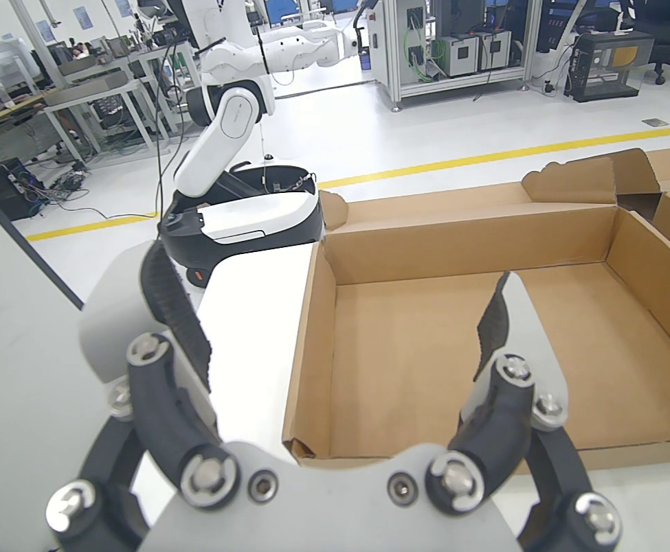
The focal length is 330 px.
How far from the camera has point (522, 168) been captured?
185.3 cm

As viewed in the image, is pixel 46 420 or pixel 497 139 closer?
pixel 46 420

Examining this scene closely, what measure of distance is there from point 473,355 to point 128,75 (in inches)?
156.09

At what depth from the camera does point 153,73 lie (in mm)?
2968

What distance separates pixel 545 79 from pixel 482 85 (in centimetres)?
53.0

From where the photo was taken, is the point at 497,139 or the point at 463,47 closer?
the point at 497,139

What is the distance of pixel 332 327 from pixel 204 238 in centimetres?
111.8

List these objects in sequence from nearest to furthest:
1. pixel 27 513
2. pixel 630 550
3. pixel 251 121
pixel 630 550 → pixel 27 513 → pixel 251 121

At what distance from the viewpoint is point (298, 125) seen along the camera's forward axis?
115.27 inches

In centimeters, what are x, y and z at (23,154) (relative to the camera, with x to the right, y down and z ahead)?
(-297.5, -114.8, 288.1)

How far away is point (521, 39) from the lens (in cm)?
263.1

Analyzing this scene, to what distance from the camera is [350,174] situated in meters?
2.143

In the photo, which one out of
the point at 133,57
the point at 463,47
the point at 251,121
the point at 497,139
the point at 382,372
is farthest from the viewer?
the point at 133,57

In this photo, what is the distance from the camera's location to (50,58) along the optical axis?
2939 mm

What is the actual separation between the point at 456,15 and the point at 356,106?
1.127 metres

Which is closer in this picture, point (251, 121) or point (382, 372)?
point (382, 372)

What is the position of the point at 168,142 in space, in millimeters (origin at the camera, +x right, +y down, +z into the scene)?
(-1713, -1372, 3247)

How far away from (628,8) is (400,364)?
3.917m

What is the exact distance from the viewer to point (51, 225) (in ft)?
7.936

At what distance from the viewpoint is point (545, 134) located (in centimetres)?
210.0

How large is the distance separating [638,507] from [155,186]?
9.802 feet

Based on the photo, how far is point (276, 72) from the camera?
0.957 metres

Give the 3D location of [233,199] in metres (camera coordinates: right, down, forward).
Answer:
(-0.462, -0.347, 1.467)
